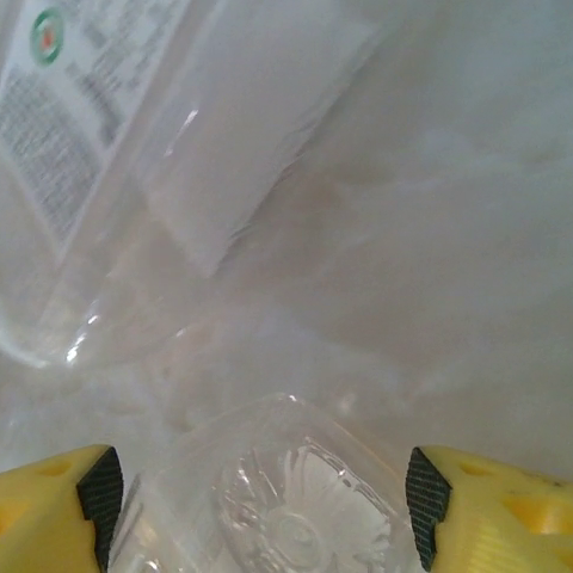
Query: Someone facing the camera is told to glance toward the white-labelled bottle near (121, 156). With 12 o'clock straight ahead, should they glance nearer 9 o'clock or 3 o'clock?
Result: 3 o'clock.
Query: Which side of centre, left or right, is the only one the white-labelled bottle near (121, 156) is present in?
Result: Left.
